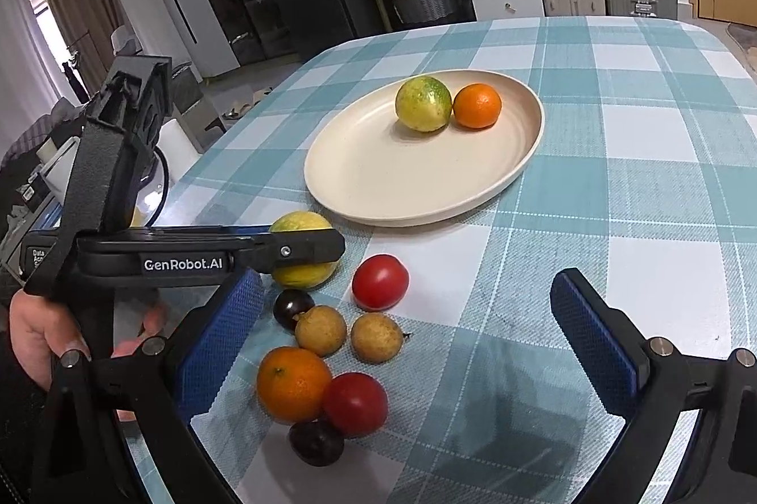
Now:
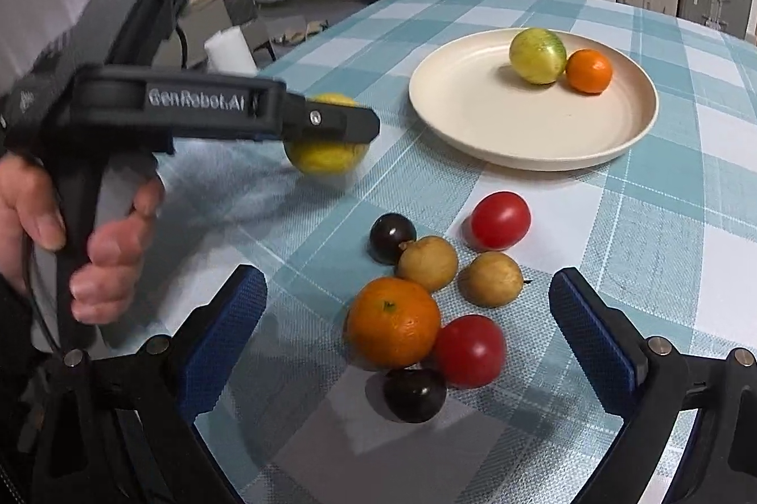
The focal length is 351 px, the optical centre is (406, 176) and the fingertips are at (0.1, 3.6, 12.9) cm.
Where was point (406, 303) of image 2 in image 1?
[292, 368]
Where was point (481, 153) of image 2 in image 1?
[365, 220]
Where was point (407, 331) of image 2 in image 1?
[295, 391]
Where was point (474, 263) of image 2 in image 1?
[353, 326]
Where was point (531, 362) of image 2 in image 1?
[421, 407]
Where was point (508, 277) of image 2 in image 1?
[381, 336]
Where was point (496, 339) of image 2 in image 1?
[374, 392]
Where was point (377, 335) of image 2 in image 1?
[274, 396]
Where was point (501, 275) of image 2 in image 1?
[373, 334]
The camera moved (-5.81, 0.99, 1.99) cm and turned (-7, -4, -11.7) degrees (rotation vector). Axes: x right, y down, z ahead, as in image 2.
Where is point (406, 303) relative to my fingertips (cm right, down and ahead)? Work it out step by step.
Same point in image 1: (292, 368)
Lens distortion: too large to triangulate
Depth by eye ≈ 13.2 cm
Right of the camera ≈ 0.0 cm
Down from the camera ≈ 5.0 cm
Offset = (right, down, depth) − fingertips = (0.0, 5.0, 13.2) − (0.1, 3.6, 12.9) = (-0.1, 1.4, 0.3) cm
If I closed now, would that point be between the fingertips? maybe
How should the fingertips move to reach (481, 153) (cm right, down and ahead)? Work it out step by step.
Same point in image 1: (365, 220)
Lens distortion: small
Without the rotation = (365, 220) rotated by (7, 4, 11.7) degrees = (386, 170)
Disparity in x = 386 − 481 = -95 px
Pixels from centre = 386 − 406 = -20 px
Depth = (focal length × move right − pixels from centre × move ahead) / disparity = (351 × (-5.81) − (-20) × 1.99) / (-95) = (-2039.31 − (-39.8)) / (-95) = -1999.51 / (-95) = 21.0 cm
Right of the camera = (x − centre x) × depth / focal length = (481 − 406) × 21.0 / 351 = 4.5 cm
Down from the camera = (y − centre y) × depth / focal length = (153 − 176) × 21.0 / 351 = -1.4 cm
Offset = (right, down, depth) − fingertips = (4.5, -1.4, 21.0) − (0.1, 3.6, 12.9) = (4.4, -5.0, 8.1) cm
If I closed now, would that point be between the fingertips? no
